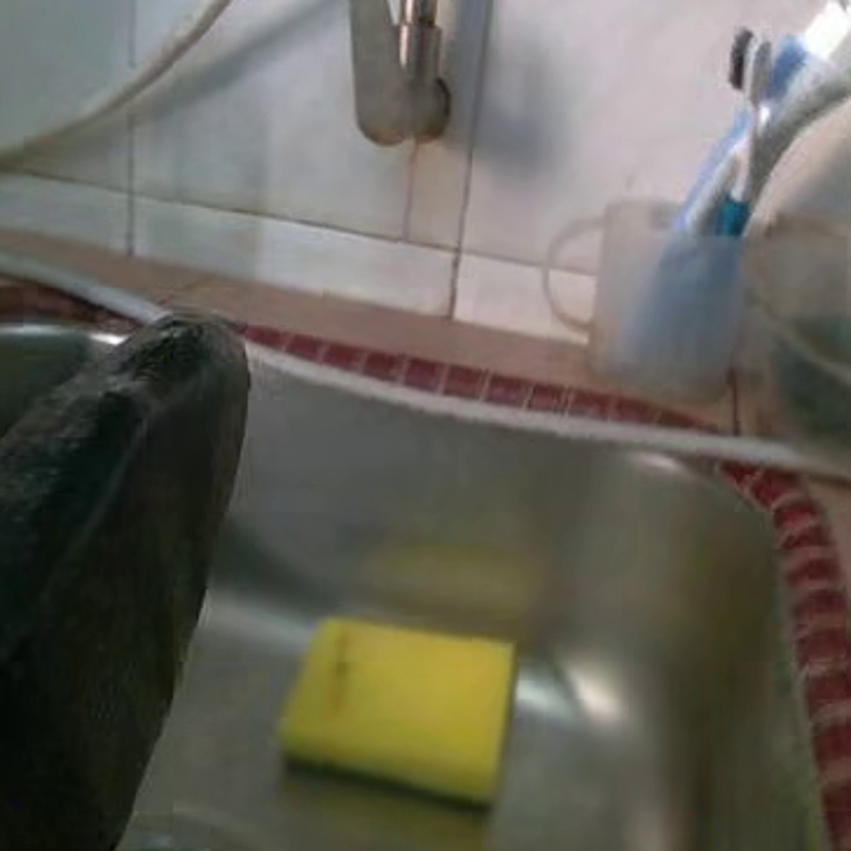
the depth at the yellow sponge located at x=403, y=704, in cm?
Estimated at 41.2 centimetres.
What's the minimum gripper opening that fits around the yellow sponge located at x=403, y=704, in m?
About 0.097 metres, judging by the image.
